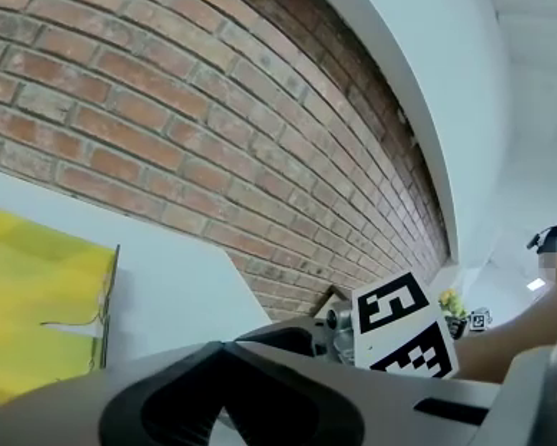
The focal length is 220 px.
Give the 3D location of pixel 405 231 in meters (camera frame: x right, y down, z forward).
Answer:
(0.703, 0.039, 1.171)

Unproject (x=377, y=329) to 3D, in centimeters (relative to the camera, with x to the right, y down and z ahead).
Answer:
(7.0, 6.9, 13.7)

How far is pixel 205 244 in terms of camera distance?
0.516 meters

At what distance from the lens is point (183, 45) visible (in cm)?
32.9

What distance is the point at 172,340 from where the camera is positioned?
0.201 meters

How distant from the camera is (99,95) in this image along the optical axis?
277mm

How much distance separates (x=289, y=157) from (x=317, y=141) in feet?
0.321

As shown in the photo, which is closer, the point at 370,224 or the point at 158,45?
the point at 158,45

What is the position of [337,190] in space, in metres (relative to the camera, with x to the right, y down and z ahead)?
(0.191, -0.106, 0.718)

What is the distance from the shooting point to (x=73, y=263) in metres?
0.173

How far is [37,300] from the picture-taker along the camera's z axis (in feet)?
0.375

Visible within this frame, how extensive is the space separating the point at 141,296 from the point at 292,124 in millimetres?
505

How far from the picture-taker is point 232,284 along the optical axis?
41.5 cm

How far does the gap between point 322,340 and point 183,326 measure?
0.165 m

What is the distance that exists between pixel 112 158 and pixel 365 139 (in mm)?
723

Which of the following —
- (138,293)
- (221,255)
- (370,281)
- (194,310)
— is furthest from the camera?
(370,281)

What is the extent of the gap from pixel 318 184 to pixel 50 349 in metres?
0.677

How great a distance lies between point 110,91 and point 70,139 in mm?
121

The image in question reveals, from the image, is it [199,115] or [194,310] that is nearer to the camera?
[194,310]

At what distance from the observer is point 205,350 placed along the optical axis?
86 mm

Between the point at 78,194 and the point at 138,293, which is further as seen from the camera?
the point at 78,194

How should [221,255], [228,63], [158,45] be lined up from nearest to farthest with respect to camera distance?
[158,45]
[228,63]
[221,255]

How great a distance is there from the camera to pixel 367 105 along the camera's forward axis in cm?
65.0
